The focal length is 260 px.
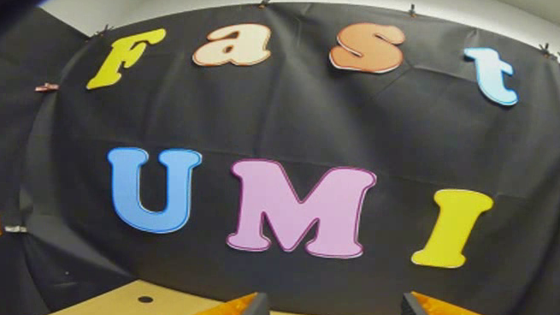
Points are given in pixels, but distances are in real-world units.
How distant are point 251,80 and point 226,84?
0.247ft

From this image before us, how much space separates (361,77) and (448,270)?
0.676 metres

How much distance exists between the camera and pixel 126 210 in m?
0.706

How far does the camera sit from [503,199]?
527mm

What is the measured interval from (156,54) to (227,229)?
2.314 ft

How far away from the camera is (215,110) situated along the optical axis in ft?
2.275

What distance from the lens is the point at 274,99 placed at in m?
0.667

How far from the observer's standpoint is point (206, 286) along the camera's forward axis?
2.343 feet

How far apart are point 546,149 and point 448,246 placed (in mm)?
520

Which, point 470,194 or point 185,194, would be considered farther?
point 185,194

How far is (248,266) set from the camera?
68.1 centimetres

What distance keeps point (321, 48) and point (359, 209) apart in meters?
0.514

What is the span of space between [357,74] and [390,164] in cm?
28.7

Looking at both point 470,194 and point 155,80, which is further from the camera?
point 155,80

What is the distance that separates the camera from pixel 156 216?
2.373ft

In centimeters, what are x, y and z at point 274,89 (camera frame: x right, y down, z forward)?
(-2.3, -20.7, 66.8)

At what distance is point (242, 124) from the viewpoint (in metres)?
0.680

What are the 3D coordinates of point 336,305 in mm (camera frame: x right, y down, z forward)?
(151, 492, 638)

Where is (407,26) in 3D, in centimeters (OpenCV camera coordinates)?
(34.0, -48.2, 60.7)

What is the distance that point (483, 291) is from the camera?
0.523 meters
